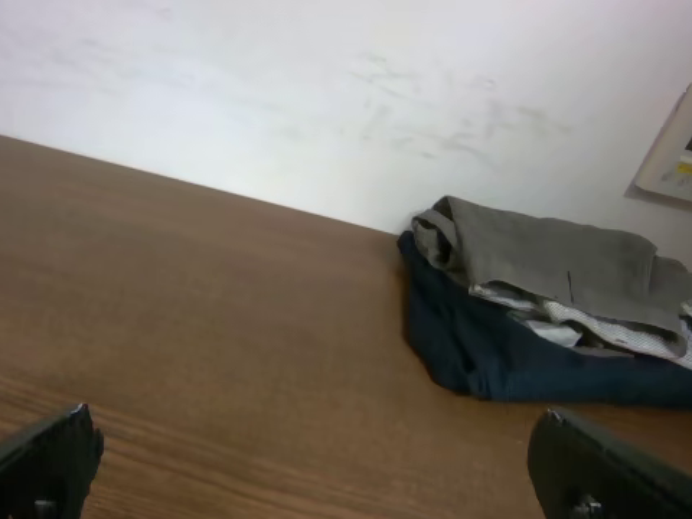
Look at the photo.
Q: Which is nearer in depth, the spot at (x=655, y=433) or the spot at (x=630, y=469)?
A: spot at (x=630, y=469)
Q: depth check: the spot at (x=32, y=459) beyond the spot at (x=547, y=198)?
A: no
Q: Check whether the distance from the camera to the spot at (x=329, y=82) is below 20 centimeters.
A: no
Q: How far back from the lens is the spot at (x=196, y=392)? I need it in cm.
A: 31.6
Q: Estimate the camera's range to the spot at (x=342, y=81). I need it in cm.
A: 55.2
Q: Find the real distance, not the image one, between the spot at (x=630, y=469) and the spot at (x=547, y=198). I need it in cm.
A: 58.3
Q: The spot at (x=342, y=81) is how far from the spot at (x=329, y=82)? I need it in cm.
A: 1.5
